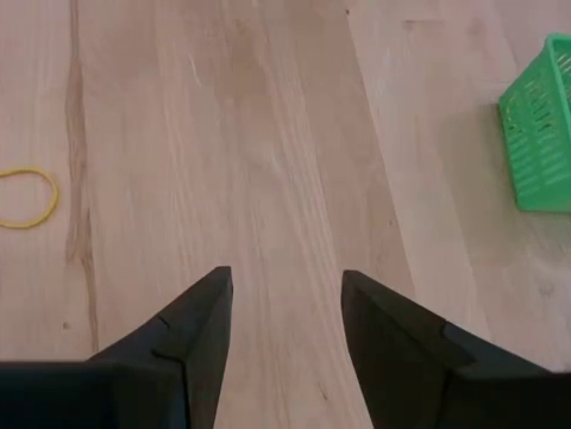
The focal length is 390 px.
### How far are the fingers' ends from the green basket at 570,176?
0.215 m

